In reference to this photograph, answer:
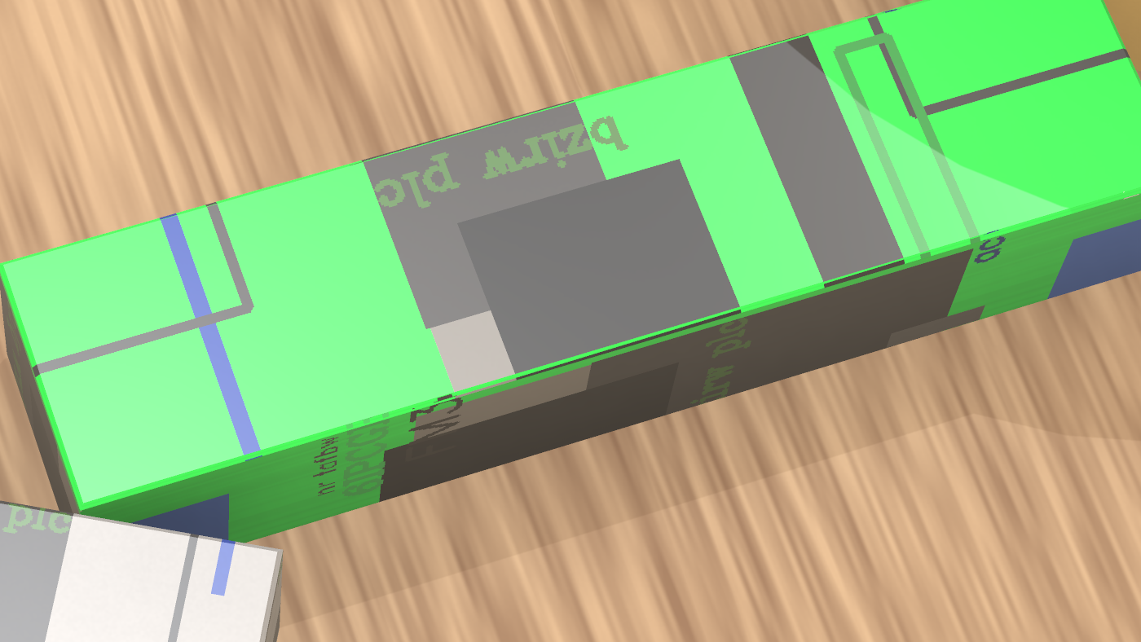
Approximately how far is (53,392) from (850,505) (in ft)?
0.464

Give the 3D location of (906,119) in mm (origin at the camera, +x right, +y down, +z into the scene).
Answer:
(57, -34, 705)

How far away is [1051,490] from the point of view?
0.720 m

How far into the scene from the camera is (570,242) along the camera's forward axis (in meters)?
0.690

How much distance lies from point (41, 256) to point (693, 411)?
0.119m

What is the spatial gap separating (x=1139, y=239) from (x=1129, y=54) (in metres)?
0.045

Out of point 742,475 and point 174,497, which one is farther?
point 742,475

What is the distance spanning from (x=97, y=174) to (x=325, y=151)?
0.041 metres

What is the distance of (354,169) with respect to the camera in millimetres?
693

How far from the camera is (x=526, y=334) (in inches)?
26.87

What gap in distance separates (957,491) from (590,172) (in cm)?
8.7

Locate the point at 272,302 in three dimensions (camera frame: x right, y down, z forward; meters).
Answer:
(-0.049, -0.003, 0.681)

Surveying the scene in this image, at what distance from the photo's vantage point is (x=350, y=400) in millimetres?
675

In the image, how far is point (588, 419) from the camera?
70.8cm

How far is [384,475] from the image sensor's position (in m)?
0.697

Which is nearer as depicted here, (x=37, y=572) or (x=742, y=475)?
(x=37, y=572)

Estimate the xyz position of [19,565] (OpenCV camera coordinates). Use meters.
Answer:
(-0.088, 0.039, 0.659)

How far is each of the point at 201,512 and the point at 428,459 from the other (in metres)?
0.041

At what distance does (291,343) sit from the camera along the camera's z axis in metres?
0.678

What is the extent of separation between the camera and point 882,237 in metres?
0.695

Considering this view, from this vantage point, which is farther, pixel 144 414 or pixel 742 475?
pixel 742 475
